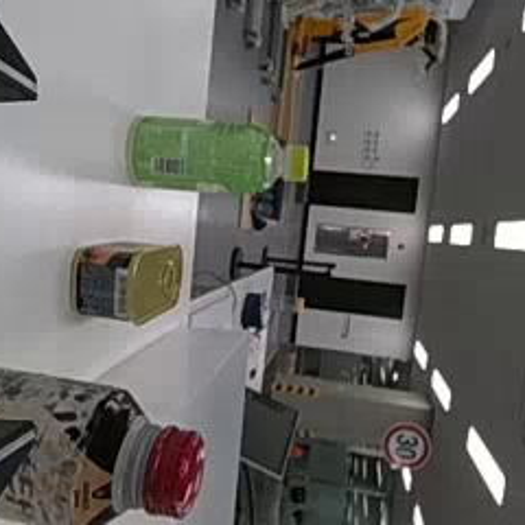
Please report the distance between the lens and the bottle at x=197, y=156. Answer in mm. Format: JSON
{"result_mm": 388}
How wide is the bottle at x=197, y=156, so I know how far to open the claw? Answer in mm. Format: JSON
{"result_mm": 56}
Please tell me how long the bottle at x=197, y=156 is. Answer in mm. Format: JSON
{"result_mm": 150}
